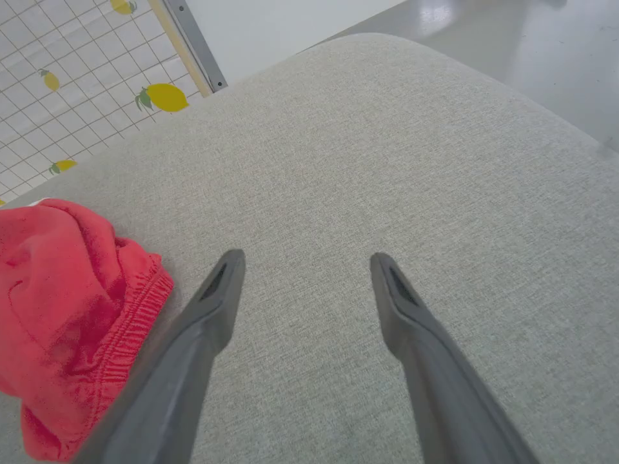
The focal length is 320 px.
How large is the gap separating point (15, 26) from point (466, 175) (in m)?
0.89

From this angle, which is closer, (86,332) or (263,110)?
(86,332)

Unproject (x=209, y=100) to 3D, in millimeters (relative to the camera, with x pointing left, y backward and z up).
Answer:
(126, -394, 166)

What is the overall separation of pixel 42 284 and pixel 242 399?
0.13 metres

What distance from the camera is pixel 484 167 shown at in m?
0.22

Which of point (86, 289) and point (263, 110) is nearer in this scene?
point (86, 289)

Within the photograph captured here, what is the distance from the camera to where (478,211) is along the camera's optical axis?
0.673 feet

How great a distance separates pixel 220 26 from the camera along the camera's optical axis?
0.89 meters

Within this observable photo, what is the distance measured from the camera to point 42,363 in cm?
15.5

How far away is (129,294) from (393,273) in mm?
161

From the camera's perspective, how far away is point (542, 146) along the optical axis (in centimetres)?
22.7

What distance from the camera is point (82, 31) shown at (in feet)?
2.12

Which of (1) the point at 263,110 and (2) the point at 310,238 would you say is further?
(1) the point at 263,110

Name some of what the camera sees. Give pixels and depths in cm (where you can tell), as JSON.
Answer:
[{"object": "garment", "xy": [45, 309], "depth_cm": 16.5}, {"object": "floor", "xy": [592, 58]}]

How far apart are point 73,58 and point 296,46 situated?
2.030ft

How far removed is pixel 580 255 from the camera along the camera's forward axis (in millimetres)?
178

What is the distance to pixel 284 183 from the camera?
250mm

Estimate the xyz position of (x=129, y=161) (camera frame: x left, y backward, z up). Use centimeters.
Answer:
(19.4, -33.6, 7.7)
